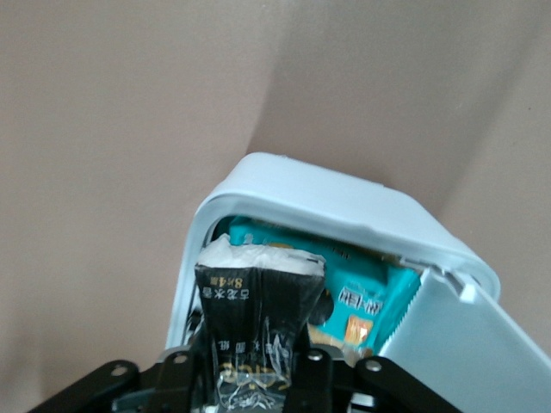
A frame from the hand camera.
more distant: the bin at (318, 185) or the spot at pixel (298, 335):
the bin at (318, 185)
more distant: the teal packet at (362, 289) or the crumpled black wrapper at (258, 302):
the teal packet
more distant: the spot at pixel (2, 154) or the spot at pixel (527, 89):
the spot at pixel (2, 154)
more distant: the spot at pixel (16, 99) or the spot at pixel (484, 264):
the spot at pixel (16, 99)
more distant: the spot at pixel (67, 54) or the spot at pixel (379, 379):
the spot at pixel (67, 54)
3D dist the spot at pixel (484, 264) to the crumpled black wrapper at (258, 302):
10.5 cm
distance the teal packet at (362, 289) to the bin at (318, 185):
6.4 cm
